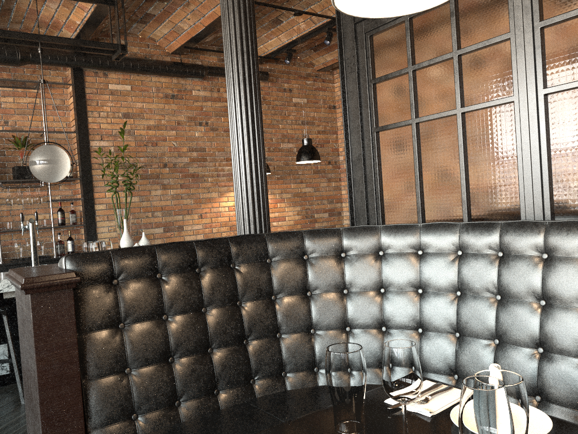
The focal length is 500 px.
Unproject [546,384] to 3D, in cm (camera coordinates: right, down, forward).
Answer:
(92, 60, 180)

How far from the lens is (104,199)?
20.7 feet

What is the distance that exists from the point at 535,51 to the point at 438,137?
0.66 m

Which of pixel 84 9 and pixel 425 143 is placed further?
pixel 84 9

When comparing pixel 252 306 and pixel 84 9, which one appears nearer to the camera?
pixel 252 306

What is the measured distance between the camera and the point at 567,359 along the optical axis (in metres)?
1.75

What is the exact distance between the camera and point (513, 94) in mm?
2394

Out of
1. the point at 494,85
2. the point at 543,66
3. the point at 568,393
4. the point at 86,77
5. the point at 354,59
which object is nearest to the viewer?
the point at 568,393

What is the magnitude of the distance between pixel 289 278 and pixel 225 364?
49cm

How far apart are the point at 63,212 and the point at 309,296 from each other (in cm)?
478

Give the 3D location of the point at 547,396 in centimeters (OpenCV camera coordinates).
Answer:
(93, 64, 180)

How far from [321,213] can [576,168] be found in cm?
611

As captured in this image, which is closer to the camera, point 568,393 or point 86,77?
point 568,393

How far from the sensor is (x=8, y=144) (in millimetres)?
6067

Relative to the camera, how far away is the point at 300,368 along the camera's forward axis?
2.30 m

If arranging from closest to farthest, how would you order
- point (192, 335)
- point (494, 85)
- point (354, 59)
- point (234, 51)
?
point (192, 335) < point (494, 85) < point (234, 51) < point (354, 59)

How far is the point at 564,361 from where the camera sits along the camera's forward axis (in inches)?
69.3

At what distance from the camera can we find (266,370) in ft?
7.38

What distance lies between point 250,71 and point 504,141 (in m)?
1.42

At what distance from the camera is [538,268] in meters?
1.88

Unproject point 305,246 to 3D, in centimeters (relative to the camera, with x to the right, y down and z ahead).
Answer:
(8, 14, 241)

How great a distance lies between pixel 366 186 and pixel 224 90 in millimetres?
4595

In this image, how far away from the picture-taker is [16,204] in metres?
5.96
